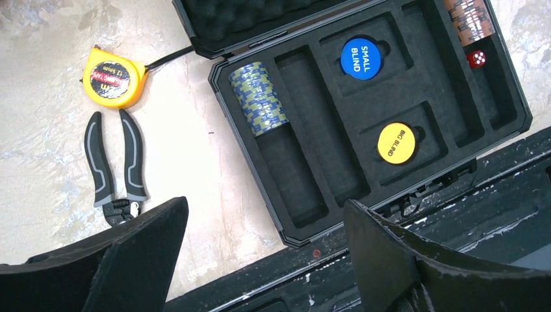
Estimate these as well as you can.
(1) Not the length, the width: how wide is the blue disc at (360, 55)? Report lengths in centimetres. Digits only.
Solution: 4.9
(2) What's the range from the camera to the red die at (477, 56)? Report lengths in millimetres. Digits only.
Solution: 329
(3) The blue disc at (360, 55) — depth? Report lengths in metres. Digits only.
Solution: 0.320
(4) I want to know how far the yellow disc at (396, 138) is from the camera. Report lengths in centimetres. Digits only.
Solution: 32.9
